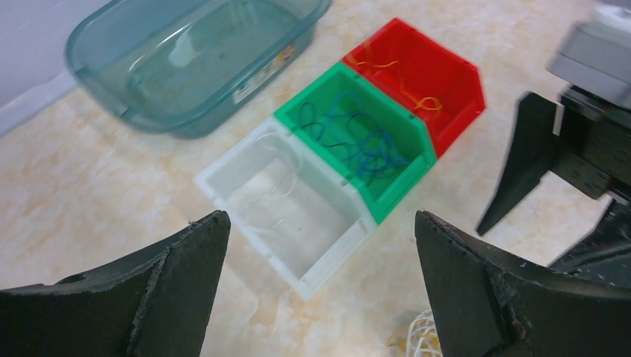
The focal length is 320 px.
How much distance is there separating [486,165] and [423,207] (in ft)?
0.378

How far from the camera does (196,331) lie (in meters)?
0.112

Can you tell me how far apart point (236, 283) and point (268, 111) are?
25.1cm

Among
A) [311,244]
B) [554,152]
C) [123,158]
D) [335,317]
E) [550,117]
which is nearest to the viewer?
[550,117]

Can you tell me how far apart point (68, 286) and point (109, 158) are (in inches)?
18.27

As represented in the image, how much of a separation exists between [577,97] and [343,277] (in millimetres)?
290

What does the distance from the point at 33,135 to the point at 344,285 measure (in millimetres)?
501

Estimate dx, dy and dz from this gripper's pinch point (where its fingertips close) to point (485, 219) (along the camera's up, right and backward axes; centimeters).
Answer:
(-1.4, 13.4, -11.0)

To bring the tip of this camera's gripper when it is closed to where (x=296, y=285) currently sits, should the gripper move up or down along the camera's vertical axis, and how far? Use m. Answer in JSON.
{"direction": "down", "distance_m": 0.093}

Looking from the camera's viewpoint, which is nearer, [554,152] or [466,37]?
[554,152]

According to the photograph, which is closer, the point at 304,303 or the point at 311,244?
the point at 304,303

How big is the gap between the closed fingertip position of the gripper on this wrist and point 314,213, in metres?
0.273

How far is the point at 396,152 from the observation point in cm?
43.7

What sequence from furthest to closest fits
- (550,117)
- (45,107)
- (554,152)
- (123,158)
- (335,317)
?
1. (45,107)
2. (123,158)
3. (335,317)
4. (554,152)
5. (550,117)

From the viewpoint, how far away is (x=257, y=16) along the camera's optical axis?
571mm

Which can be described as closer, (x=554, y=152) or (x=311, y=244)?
(x=554, y=152)

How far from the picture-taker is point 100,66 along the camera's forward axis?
46.8 centimetres

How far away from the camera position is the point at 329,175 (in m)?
0.359

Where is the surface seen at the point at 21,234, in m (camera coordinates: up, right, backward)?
(-0.072, -0.385, -0.410)

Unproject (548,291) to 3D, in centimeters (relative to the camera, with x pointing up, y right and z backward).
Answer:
(-2.2, 4.5, -6.2)

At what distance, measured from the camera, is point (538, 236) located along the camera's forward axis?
409mm

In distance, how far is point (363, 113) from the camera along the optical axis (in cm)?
44.2

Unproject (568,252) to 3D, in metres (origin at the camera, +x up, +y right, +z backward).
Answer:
(-0.050, 0.166, -0.213)

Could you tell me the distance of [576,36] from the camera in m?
0.145

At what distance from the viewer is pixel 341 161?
1.458 feet

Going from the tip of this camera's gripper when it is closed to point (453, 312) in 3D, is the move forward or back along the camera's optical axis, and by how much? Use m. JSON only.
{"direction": "back", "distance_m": 0.044}

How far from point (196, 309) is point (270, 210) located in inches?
12.23
